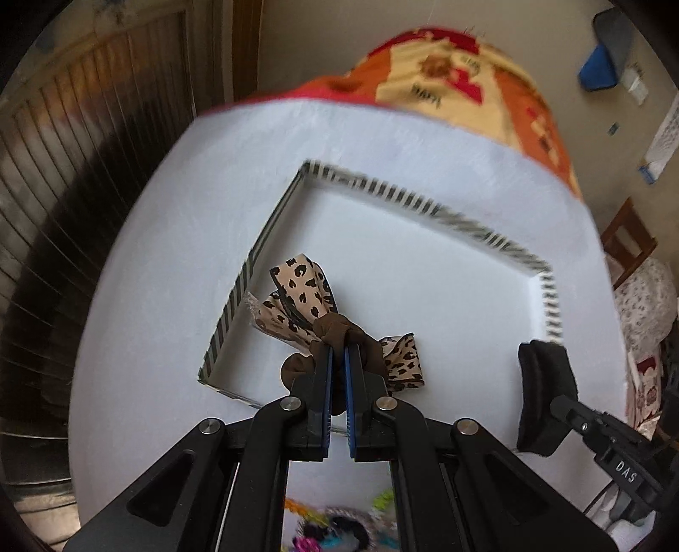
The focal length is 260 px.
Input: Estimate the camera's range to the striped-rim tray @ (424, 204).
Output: 24.9 cm
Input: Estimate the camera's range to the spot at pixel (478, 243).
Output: 25.7 cm
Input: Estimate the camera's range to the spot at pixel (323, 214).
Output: 25.5 cm
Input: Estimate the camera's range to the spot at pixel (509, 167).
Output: 29.9 cm
